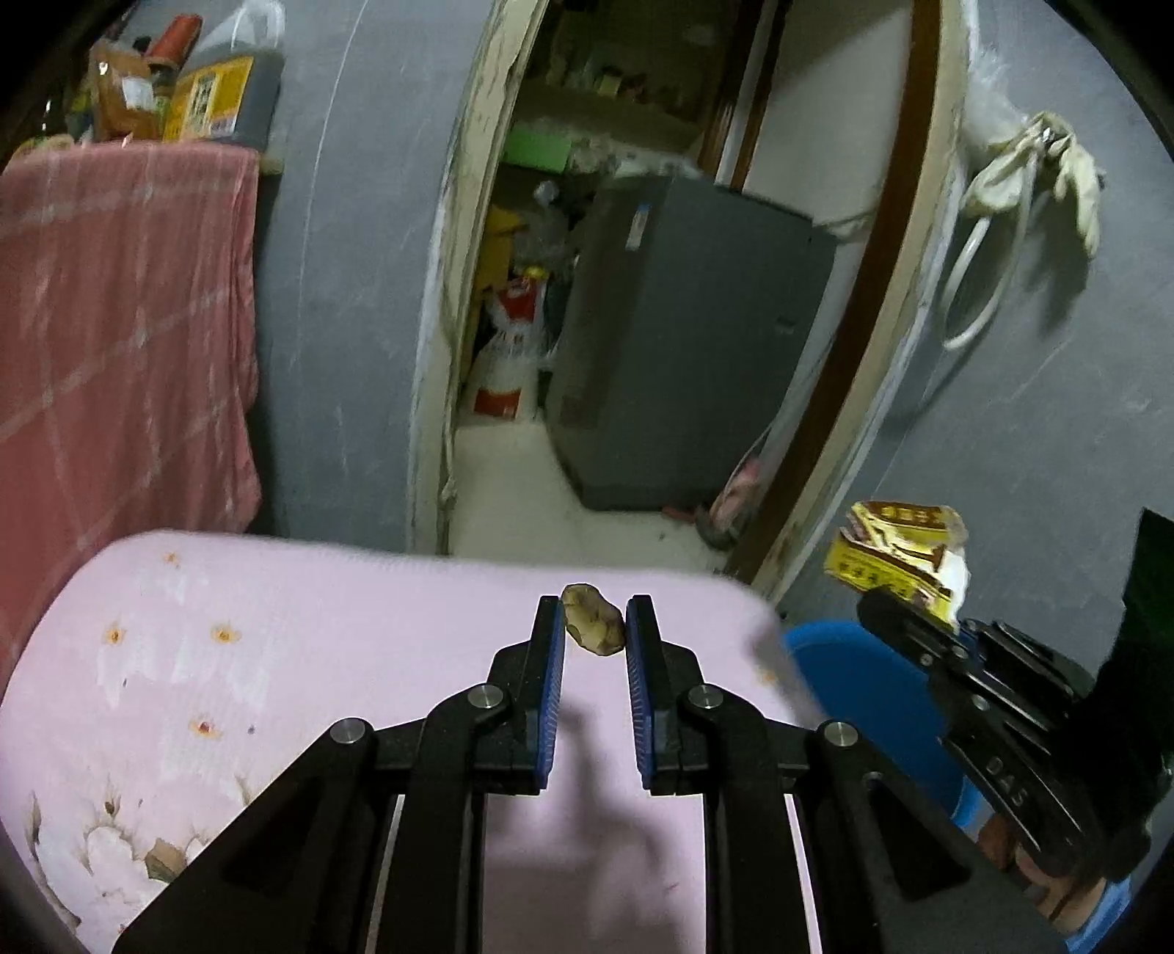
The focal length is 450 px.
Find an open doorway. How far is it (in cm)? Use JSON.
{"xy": [602, 353], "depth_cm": 103.6}
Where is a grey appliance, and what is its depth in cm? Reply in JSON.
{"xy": [683, 346], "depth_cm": 94.9}
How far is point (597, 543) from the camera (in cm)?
109.8
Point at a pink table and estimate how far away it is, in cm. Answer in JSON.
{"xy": [294, 632], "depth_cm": 17.3}
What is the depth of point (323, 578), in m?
0.205
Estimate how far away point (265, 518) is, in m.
0.566
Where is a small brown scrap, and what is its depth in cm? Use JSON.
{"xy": [593, 628], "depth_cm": 11.9}
